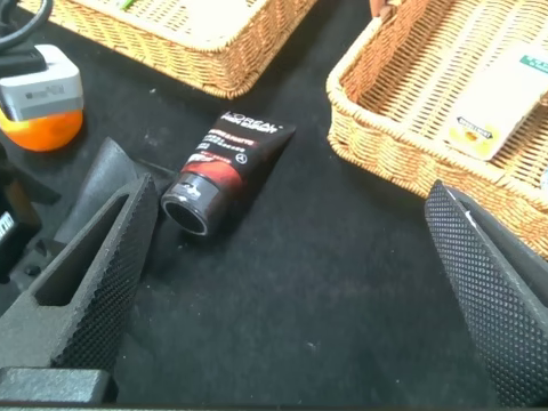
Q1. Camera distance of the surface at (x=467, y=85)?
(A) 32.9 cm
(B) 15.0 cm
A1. A

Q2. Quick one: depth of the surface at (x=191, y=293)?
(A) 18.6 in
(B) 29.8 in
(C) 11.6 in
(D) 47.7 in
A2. C

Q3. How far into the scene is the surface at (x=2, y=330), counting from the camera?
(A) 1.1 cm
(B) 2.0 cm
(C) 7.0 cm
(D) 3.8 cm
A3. C

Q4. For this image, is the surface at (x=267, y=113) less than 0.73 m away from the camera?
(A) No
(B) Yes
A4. B

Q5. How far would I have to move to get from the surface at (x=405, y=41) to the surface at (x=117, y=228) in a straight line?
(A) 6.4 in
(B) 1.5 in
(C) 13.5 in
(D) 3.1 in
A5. C

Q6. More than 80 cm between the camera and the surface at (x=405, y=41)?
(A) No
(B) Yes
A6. A

